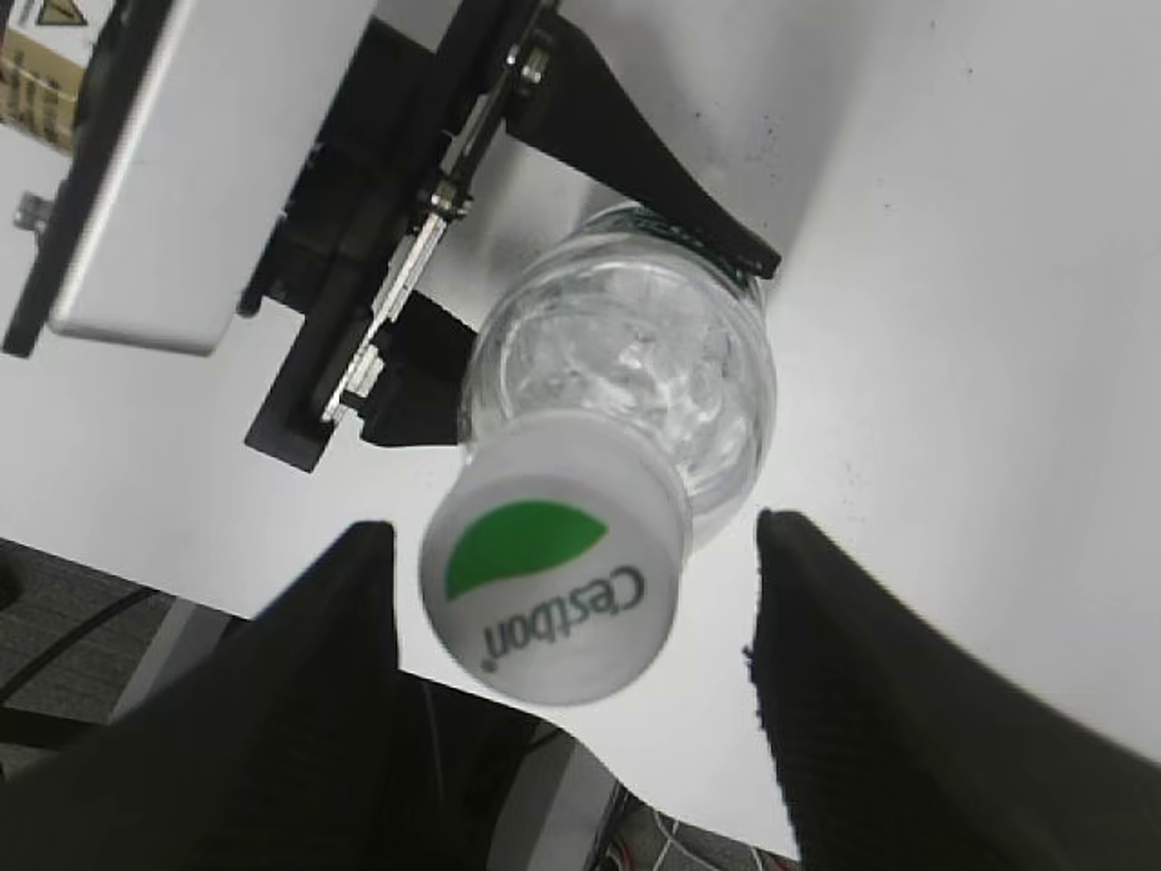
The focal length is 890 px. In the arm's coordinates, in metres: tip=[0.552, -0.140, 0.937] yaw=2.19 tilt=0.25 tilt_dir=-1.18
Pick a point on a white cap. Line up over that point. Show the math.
White cap: at (554, 554)
Where the gripper would land: (576, 588)
Offset right in the picture ≈ 0.002 m
Offset up in the picture ≈ 0.018 m
Picture right, in the arm's axes = (cos(yaw), sin(yaw)) = (cos(2.19), sin(2.19)) = (-0.580, 0.814)
Picture up, in the arm's axes = (-sin(yaw), cos(yaw)) = (-0.814, -0.580)
Move = offset right * picture right + offset up * picture up = 0.002 * (-0.580, 0.814) + 0.018 * (-0.814, -0.580) = (-0.016, -0.009) m
Target = tip + move = (0.552, -0.140) + (-0.016, -0.009) = (0.536, -0.149) m
Distance to move = sqrt((-0.016)^2 + (-0.009)^2) = 0.018 m
Lined up to begin with (within 0.02 m)? 0.018 < 0.02, so yes
